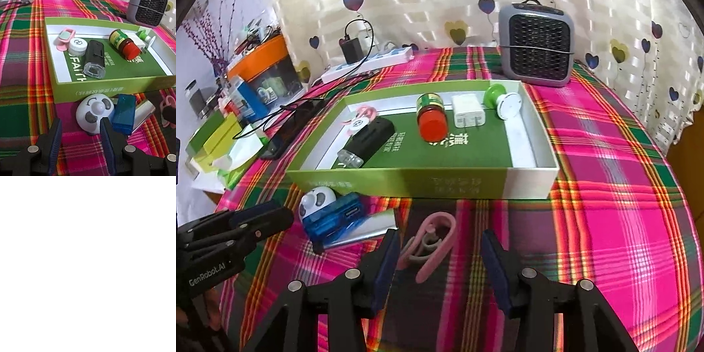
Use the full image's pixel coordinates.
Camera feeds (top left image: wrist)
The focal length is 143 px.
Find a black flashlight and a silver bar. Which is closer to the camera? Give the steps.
Black flashlight: at (95, 60), depth ≈ 18.3 cm
Silver bar: at (143, 115), depth ≈ 16.1 cm
Compare the depths: 16.1 < 18.3
Closer: silver bar
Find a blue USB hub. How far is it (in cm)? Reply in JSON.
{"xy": [124, 115], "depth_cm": 13.8}
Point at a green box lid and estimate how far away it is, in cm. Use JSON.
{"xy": [126, 87], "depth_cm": 16.7}
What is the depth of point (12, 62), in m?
0.181
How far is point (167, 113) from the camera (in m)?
0.150
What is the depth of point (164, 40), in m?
0.354
